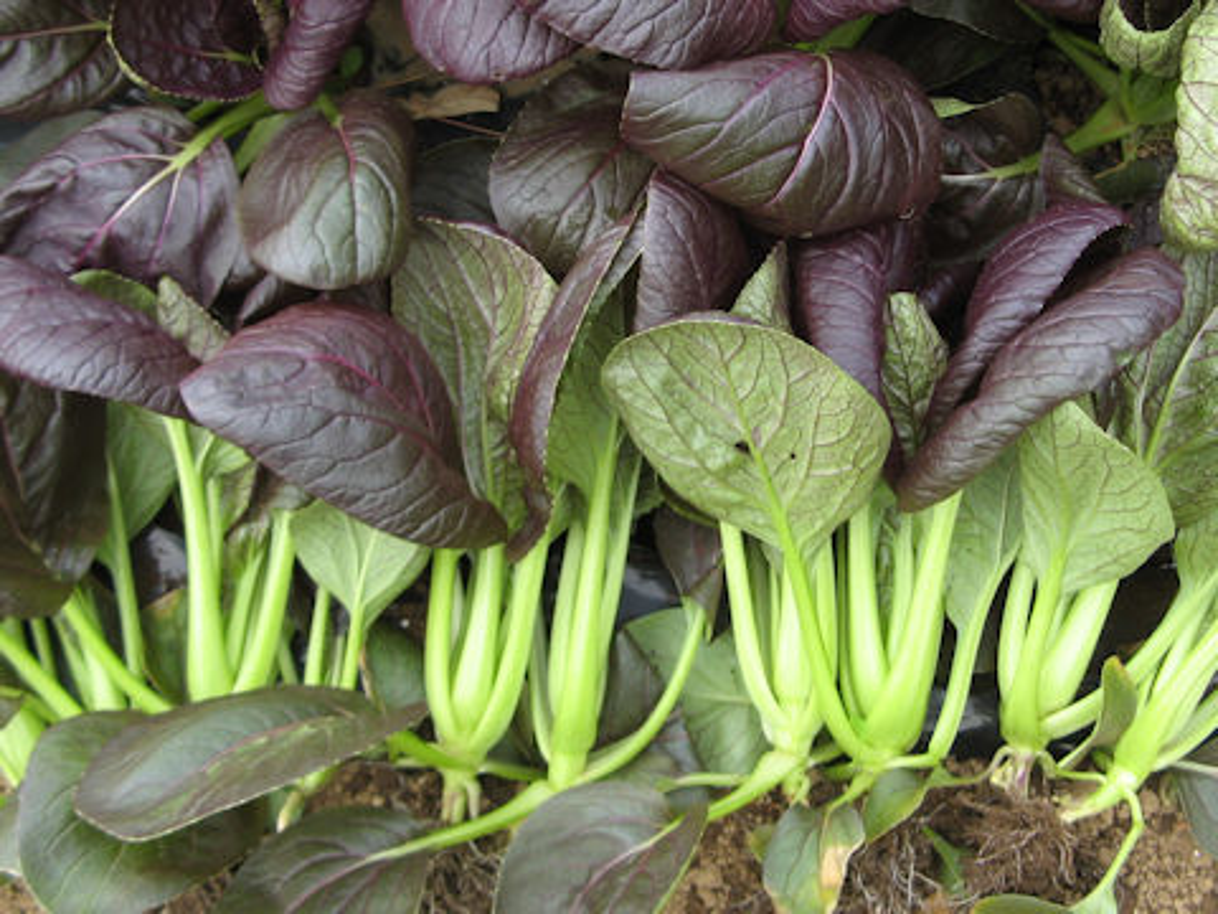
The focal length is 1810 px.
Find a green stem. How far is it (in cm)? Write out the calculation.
Location: (584, 638)
Edge pixels: (567, 785), (610, 448)
Size in the image = √((610 - 567)² + (785 - 448)²) = 340 px
Physical size ≈ 12.5 cm
Distance from the camera = focal length · physical size / size in the image = 1810 · 12.5 / 340 = 66.5 cm
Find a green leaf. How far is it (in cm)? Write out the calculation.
Location: (224, 755)
Edge pixels: (77, 801), (419, 707)
Size in the image = √((419 - 77)² + (801 - 707)²) = 355 px
Physical size ≈ 11.8 cm
Distance from the camera = focal length · physical size / size in the image = 1810 · 11.8 / 355 = 60.2 cm
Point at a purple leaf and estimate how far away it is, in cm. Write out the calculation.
Location: (556, 356)
Edge pixels: (513, 547), (625, 219)
Size in the image = √((625 - 513)² + (547 - 219)²) = 347 px
Physical size ≈ 11.4 cm
Distance from the camera = focal length · physical size / size in the image = 1810 · 11.4 / 347 = 59.5 cm
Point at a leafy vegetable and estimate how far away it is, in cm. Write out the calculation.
Location: (792, 138)
Edge pixels: (625, 112), (940, 158)
Size in the image = √((940 - 625)² + (158 - 112)²) = 318 px
Physical size ≈ 10.6 cm
Distance from the camera = focal length · physical size / size in the image = 1810 · 10.6 / 318 = 60.3 cm
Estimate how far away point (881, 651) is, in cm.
66.7
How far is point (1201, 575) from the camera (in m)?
0.661
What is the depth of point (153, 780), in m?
0.599
